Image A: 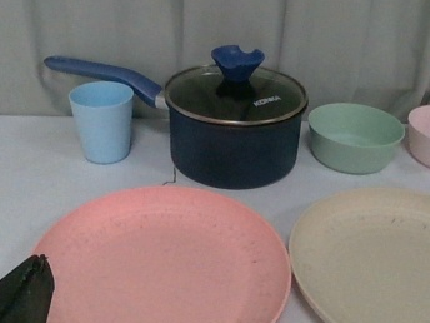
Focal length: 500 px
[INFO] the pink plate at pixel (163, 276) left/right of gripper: left
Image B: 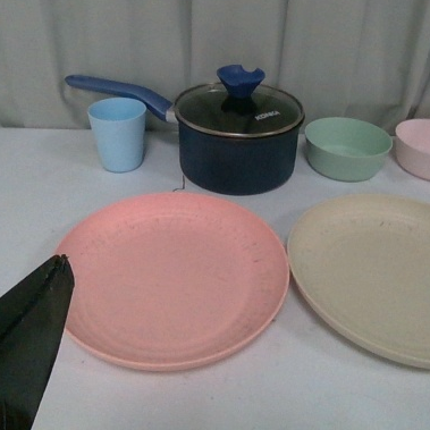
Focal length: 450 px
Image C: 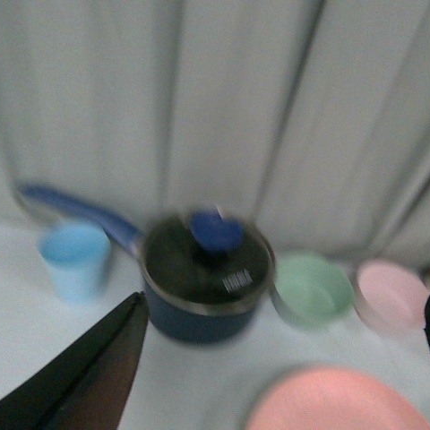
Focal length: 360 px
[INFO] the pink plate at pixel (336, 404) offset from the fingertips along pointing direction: 16.9 centimeters
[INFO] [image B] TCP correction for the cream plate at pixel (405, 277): right by 19.0 centimeters, then down by 25.2 centimeters
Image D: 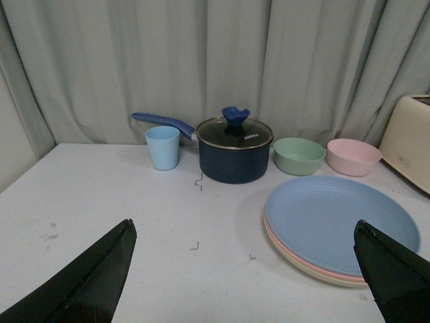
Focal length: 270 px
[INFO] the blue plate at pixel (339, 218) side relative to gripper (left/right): right
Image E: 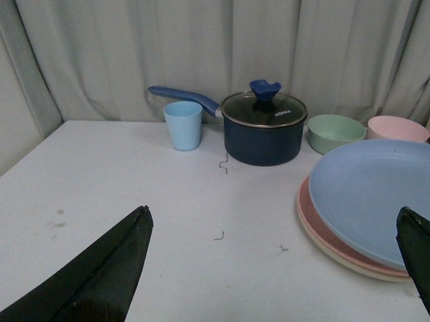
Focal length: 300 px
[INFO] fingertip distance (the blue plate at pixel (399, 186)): 44.8 centimeters
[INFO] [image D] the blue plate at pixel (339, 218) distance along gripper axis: 28.3 centimeters
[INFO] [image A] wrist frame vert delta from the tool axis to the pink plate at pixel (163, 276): down by 25.2 centimeters
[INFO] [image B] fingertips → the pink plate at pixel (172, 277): 36.0 centimeters
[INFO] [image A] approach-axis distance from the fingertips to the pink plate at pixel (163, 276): 26.0 centimeters
